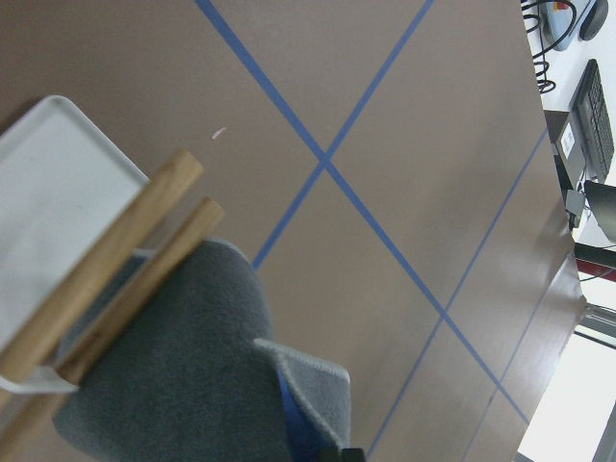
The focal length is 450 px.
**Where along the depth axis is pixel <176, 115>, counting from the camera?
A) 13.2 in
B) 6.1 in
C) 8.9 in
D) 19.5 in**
A

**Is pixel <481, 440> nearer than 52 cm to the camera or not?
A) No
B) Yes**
A

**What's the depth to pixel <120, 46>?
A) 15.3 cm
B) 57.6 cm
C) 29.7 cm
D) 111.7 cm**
C

